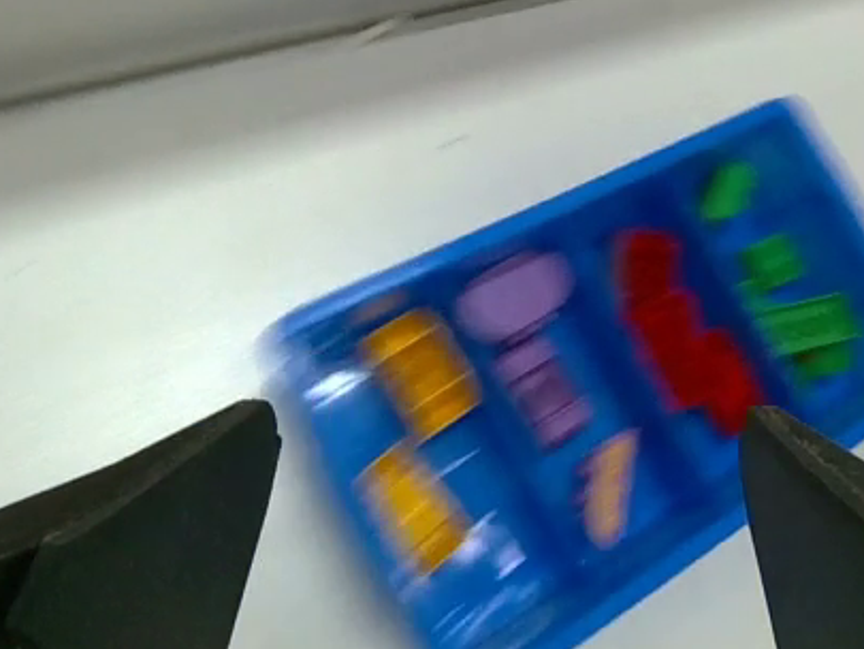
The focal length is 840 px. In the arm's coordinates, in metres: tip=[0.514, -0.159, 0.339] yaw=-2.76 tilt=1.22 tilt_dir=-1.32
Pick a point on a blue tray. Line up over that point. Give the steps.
Blue tray: pixel (519, 588)
Going straight down, the gripper lands at: (326, 541)
Offset right in the picture ≈ 0.106 m
Offset up in the picture ≈ -0.023 m
Picture right, in the arm's axes = (cos(yaw), sin(yaw)) = (cos(-2.76), sin(-2.76)) = (-0.928, -0.372)
Picture up, in the arm's axes = (-sin(yaw), cos(yaw)) = (0.372, -0.928)
Move = offset right * picture right + offset up * picture up = 0.106 * (-0.928, -0.372) + (-0.023) * (0.372, -0.928) = (-0.107, -0.018) m
Goal = tip + move = (0.514, -0.159) + (-0.107, -0.018) = (0.407, -0.177) m
Length of the move = sqrt((-0.107)^2 + (-0.018)^2) = 0.109 m
Lined up already (within 0.02 m)? 0.109 >= 0.02, so no
